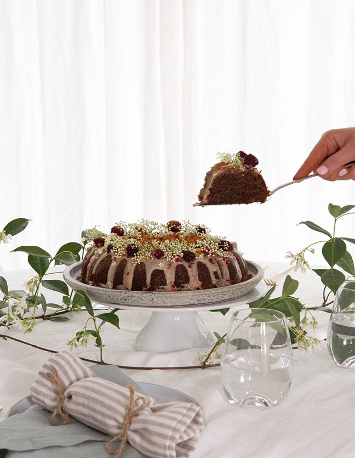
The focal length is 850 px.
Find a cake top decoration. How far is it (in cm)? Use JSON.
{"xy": [158, 241], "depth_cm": 125.5}
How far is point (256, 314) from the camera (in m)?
1.00
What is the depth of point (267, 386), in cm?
99.7
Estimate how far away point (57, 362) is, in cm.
102.0
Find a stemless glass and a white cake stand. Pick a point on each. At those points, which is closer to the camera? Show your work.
Stemless glass: at (257, 358), depth: about 97.6 cm
White cake stand: at (171, 312), depth: about 123.4 cm
Depths: 97.6 < 123.4
Answer: stemless glass
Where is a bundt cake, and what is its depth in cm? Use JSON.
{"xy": [160, 259], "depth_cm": 122.3}
